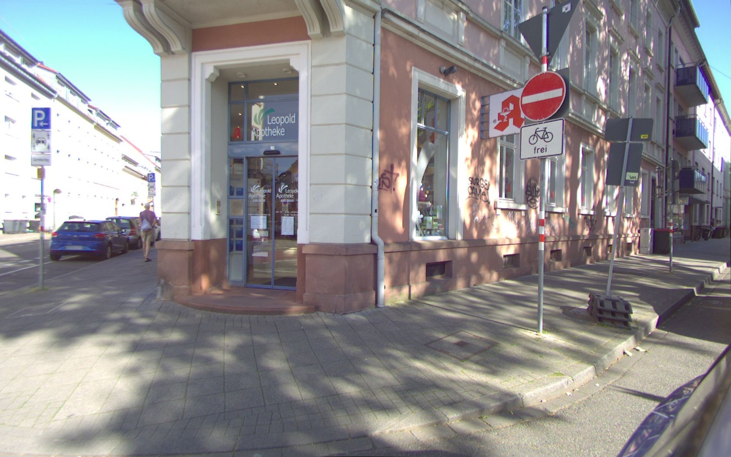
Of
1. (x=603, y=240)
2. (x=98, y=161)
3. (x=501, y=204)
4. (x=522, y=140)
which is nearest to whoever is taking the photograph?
(x=522, y=140)

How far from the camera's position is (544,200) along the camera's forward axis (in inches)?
381

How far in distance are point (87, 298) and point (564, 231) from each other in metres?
11.1

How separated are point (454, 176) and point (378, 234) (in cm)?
251

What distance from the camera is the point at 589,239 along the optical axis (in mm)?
11783

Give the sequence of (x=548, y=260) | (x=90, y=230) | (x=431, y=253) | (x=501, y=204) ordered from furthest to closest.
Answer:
(x=90, y=230) > (x=548, y=260) > (x=501, y=204) > (x=431, y=253)

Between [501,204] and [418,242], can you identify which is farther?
[501,204]

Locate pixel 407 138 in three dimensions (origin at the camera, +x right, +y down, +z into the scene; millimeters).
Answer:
(756, -1339, 6114)

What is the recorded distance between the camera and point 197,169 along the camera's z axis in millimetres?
5881

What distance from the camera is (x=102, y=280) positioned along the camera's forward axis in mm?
8188

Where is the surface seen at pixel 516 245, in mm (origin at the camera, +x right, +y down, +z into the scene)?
(3532, 476, 8582)

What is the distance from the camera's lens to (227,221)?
6.52 meters

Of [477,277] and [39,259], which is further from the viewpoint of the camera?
[39,259]

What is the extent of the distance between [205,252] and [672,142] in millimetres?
23822

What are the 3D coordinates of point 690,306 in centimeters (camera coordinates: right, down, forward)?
(627, 151, 718)

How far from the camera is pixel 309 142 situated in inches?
213

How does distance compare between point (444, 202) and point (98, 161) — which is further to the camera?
point (98, 161)

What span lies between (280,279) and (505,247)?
4.83 m

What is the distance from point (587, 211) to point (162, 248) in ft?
37.9

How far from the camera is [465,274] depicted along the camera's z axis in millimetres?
7187

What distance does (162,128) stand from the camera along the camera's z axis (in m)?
5.82

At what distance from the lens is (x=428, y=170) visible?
8058mm

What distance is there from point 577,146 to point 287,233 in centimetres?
929
